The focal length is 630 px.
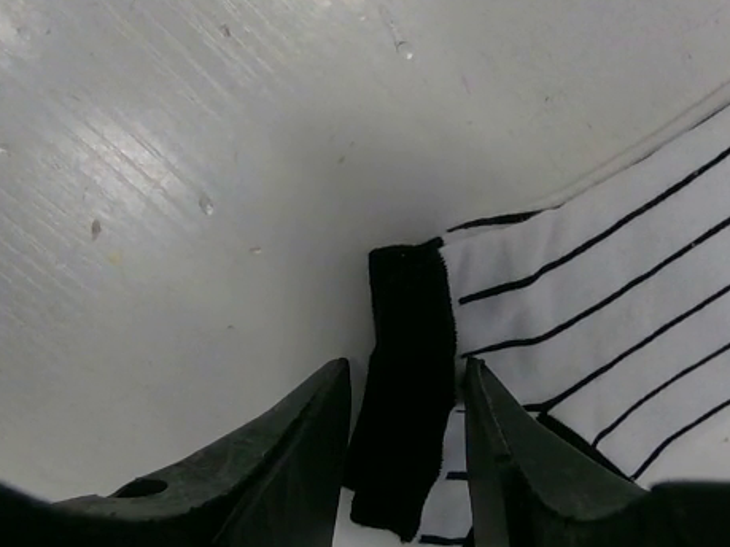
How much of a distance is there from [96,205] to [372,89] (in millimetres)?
64

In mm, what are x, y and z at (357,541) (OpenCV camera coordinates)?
(-2, 73, 169)

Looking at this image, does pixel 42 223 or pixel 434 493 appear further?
pixel 434 493

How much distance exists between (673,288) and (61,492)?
16.2 centimetres

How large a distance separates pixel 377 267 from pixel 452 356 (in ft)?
0.094

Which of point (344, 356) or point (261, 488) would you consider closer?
point (261, 488)

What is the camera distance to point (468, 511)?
0.551 ft

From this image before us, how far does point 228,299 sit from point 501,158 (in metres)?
0.071

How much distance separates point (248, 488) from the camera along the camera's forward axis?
0.258 ft

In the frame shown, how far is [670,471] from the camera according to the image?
0.169 meters

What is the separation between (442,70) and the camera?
135mm

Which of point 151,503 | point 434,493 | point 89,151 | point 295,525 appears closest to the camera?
point 151,503

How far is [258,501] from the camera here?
0.077 meters

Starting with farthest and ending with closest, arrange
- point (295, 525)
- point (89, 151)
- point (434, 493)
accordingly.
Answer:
point (434, 493) → point (89, 151) → point (295, 525)

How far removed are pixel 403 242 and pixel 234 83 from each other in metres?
0.049

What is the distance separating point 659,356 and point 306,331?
9.2cm

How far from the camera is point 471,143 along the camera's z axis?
140 mm

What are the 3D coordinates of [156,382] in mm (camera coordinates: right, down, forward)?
(-49, 26, 152)

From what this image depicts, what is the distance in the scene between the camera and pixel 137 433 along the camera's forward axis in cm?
15.5

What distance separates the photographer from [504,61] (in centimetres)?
13.5

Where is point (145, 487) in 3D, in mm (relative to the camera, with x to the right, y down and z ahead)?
(-27, 27, 80)

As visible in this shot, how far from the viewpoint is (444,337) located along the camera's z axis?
0.148 metres

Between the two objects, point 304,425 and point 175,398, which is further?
point 175,398
